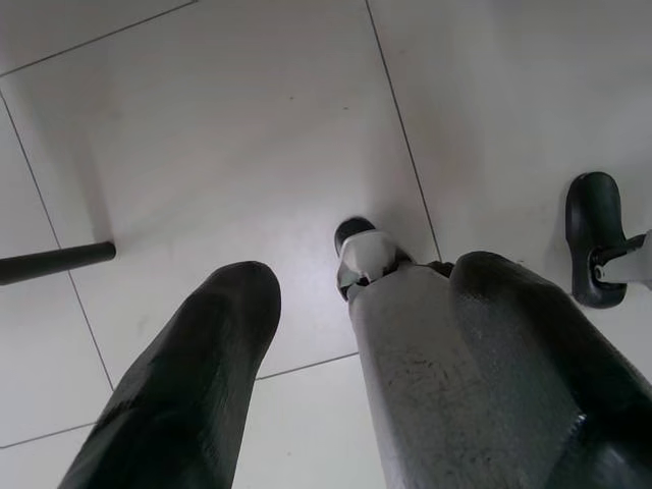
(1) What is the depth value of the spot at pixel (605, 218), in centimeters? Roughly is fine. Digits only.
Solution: 56
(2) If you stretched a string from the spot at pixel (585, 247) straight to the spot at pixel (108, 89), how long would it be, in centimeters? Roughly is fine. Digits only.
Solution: 73
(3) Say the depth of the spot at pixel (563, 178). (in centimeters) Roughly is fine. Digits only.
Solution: 59
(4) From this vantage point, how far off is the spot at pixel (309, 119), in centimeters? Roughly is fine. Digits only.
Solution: 59
